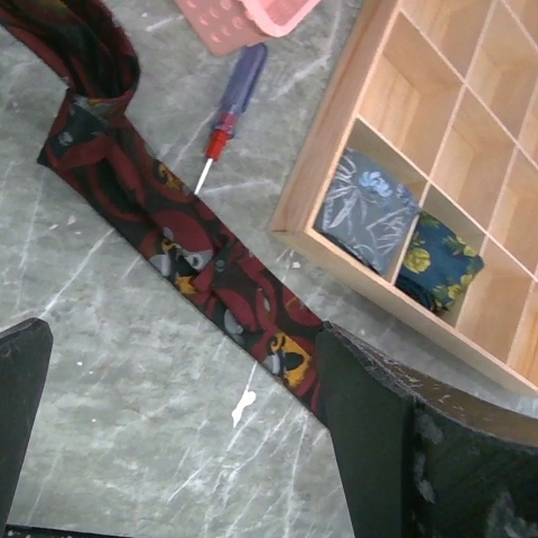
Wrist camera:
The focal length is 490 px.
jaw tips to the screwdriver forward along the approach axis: 28 centimeters
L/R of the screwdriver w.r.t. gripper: right
